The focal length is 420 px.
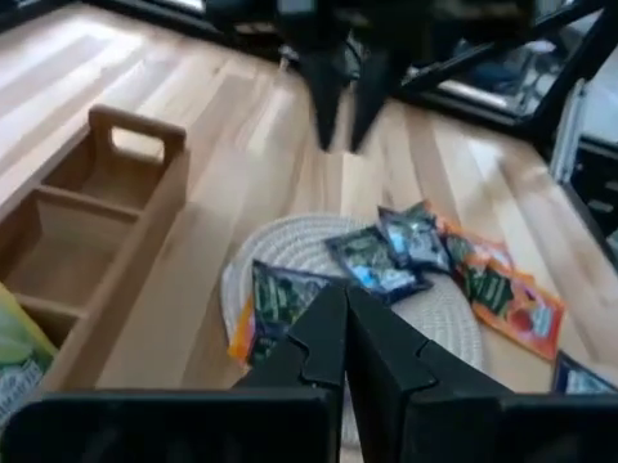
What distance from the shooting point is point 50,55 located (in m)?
0.464

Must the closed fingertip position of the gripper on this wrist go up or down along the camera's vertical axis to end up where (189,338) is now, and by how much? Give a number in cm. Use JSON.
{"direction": "down", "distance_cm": 4.6}

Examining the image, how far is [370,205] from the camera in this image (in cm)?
41.7

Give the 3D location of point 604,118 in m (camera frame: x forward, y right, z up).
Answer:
(3.639, 2.613, 0.996)

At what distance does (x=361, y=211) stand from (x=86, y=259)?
24.0cm

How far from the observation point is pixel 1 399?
6.56 inches

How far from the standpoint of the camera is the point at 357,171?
45.9cm

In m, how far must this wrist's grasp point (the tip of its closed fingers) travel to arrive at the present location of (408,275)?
0.238

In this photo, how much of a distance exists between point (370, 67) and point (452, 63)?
45.2 cm

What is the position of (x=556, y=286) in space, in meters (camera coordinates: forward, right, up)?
(0.401, 0.242, -0.053)

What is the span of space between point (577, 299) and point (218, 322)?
340mm

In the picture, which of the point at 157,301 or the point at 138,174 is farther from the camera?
the point at 138,174

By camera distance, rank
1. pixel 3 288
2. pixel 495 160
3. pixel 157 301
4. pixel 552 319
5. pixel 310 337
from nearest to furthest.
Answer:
pixel 310 337 → pixel 3 288 → pixel 157 301 → pixel 552 319 → pixel 495 160

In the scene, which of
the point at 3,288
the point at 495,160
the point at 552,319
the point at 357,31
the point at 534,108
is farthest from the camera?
the point at 534,108

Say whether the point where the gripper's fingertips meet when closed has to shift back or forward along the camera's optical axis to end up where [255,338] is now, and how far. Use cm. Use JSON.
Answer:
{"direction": "forward", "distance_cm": 13.7}

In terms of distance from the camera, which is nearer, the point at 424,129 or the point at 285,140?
the point at 285,140

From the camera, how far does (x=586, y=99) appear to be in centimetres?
60.1

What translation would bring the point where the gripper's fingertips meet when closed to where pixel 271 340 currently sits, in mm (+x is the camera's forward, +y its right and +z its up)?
(137, -33, -44)

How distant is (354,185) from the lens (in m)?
0.435

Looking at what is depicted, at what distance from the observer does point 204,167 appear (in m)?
0.388

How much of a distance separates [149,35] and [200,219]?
0.378 m

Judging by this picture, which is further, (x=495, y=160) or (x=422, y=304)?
(x=495, y=160)

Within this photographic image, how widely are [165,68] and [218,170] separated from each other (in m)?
0.210

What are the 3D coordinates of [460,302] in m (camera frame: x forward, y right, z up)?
(0.336, 0.123, -0.058)

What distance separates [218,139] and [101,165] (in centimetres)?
13.4

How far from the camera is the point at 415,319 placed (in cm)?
31.1

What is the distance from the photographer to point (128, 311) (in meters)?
0.253
